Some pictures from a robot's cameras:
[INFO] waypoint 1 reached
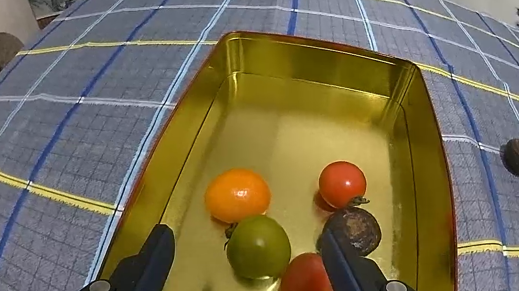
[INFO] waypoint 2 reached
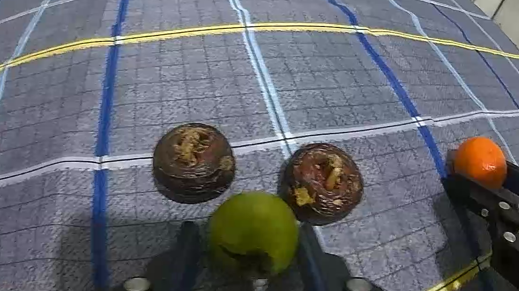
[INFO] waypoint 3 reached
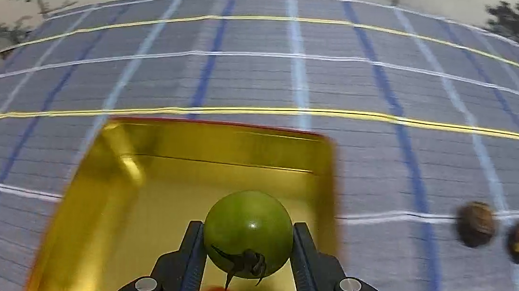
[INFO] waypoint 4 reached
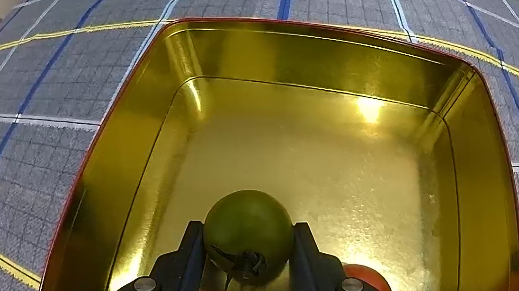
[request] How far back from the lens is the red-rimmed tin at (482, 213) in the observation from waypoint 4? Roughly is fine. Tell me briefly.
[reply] It's roughly 10 cm from the lens.
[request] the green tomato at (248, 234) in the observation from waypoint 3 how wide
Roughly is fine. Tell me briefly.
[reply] roughly 3 cm
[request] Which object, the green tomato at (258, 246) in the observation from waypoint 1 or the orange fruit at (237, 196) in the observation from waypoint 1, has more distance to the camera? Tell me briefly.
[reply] The orange fruit is farther.
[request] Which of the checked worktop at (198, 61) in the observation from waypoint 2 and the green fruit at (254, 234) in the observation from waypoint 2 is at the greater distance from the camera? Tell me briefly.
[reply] Looks like the checked worktop.
